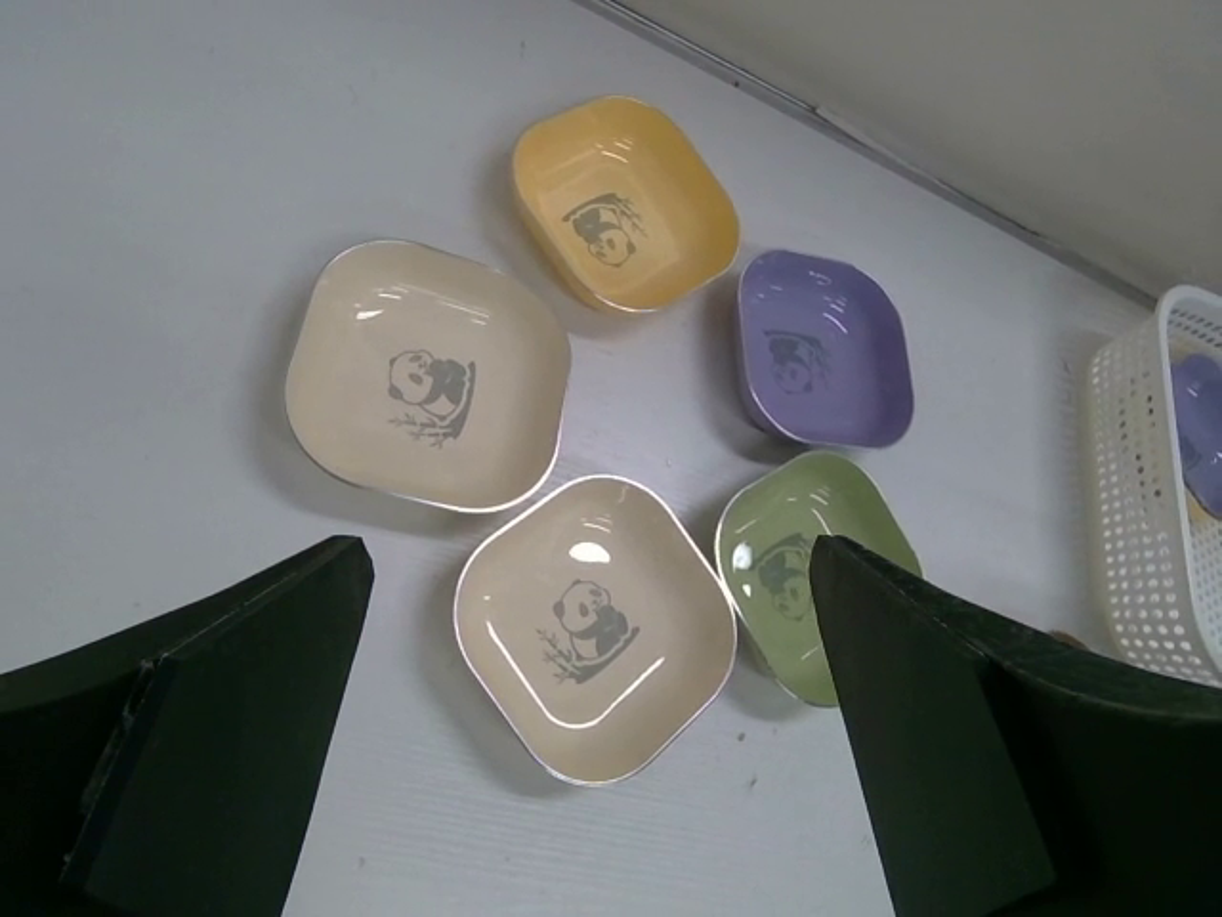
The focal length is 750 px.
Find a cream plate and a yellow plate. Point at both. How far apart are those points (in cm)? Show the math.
Cream plate: pixel (430, 363), depth ≈ 42.5 cm
Yellow plate: pixel (625, 209), depth ≈ 51.3 cm
Offset in the image plane ≈ 16.3 cm
Depth offset = 51.3 − 42.5 = 8.8 cm
Total distance = √(offset in the image plane² + depth offset²) = √(16.3² + 8.8²) = 18.5 cm
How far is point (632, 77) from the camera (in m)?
0.552
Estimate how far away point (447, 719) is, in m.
0.380
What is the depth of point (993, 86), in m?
0.598
